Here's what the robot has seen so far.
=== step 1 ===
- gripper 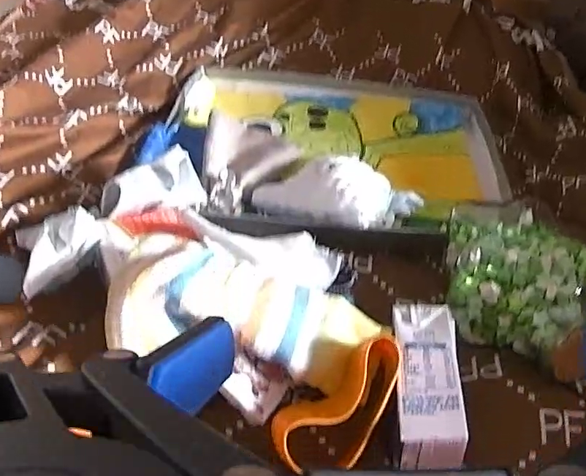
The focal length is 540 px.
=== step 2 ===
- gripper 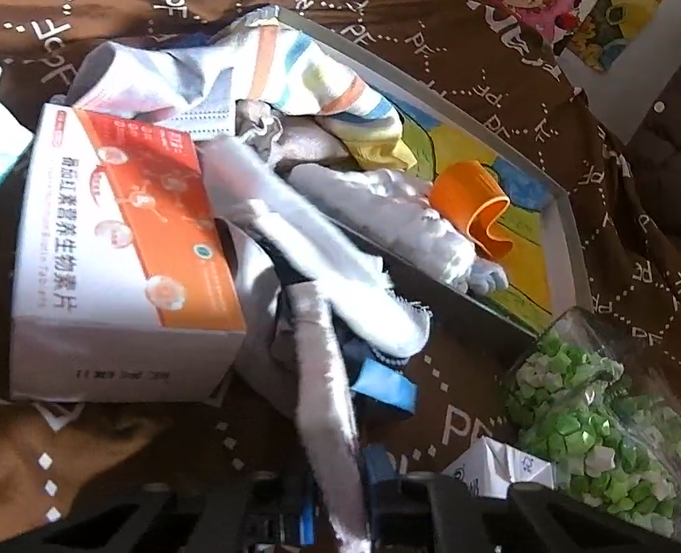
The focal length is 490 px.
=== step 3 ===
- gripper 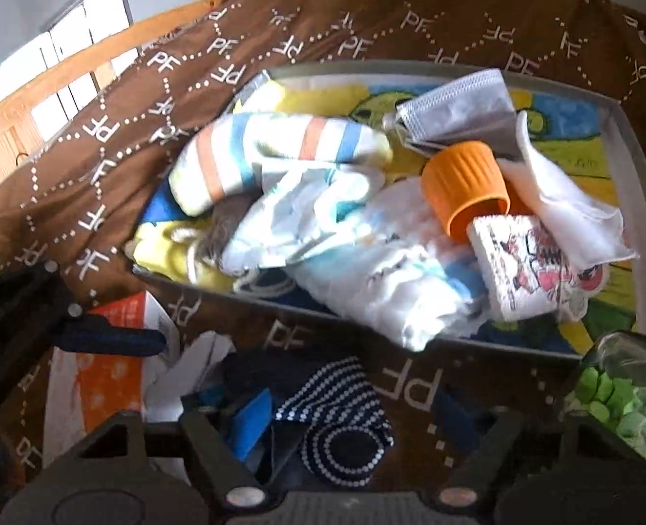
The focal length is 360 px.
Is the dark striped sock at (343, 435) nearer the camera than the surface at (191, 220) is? yes
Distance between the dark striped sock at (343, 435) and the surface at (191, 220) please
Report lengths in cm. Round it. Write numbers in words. twenty centimetres
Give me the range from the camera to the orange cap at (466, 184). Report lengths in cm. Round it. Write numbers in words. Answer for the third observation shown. sixteen centimetres
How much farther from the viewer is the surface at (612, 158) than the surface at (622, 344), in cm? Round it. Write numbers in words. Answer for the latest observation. twelve centimetres
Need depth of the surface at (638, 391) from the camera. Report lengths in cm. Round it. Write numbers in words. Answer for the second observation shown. twenty-five centimetres
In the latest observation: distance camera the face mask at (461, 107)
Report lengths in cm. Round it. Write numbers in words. twenty-two centimetres
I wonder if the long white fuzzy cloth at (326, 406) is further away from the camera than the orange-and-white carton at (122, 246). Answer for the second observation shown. no
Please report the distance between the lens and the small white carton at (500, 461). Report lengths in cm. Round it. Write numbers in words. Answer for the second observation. eighteen centimetres
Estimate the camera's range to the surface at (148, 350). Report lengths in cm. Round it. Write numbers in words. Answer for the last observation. sixteen centimetres
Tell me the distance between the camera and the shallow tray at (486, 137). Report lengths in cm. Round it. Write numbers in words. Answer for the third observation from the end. sixty centimetres
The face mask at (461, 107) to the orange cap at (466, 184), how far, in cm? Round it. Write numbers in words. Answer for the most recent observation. nine centimetres
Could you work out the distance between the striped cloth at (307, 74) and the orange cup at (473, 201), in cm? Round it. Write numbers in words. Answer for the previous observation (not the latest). fourteen centimetres
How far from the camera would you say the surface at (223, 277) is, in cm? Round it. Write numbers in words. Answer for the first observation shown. thirty-four centimetres
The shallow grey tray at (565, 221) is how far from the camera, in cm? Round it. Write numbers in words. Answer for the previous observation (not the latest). forty-six centimetres
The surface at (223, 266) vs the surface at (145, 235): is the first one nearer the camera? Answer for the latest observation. yes
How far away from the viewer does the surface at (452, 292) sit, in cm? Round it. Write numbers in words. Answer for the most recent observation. fifteen centimetres
